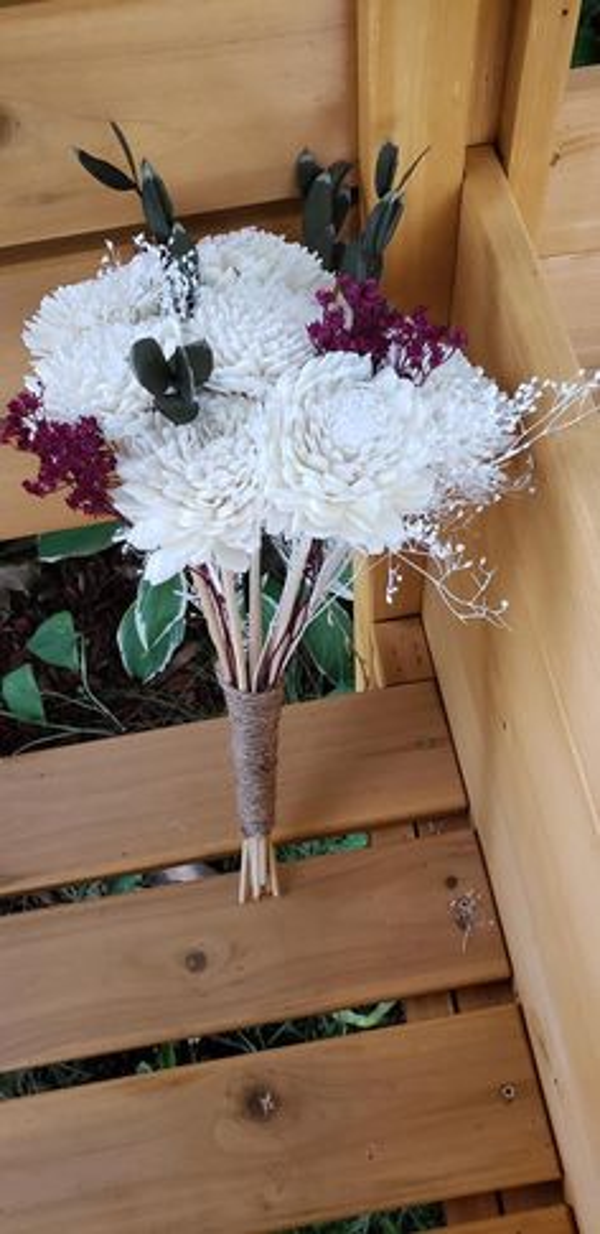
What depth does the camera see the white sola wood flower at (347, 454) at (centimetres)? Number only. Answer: 83.7
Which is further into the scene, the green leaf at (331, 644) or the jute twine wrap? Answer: green leaf
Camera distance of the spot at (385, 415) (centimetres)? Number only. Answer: 84.1
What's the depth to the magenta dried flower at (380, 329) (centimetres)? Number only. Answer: 87.0
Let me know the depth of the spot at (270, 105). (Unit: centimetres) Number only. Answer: 93.9
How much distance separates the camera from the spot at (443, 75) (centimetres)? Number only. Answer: 92.1
